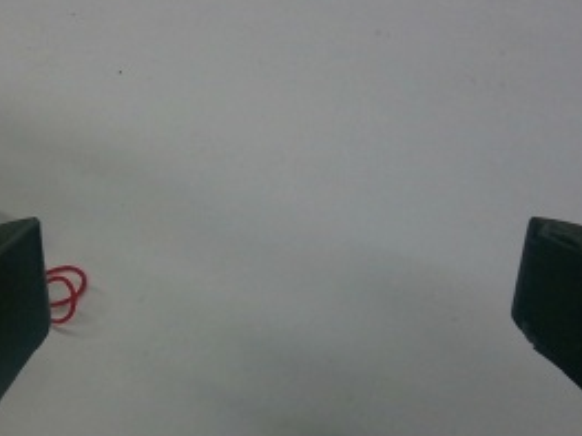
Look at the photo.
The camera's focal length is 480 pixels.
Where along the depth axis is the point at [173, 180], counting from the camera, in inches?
Roughly 7 inches
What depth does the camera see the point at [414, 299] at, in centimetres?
Roughly 16 centimetres
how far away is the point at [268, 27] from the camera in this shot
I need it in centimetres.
Roughly 24 centimetres
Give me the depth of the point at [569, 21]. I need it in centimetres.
Roughly 24 centimetres
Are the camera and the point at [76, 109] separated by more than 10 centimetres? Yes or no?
Yes
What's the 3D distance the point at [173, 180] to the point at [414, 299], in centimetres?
Roughly 10 centimetres
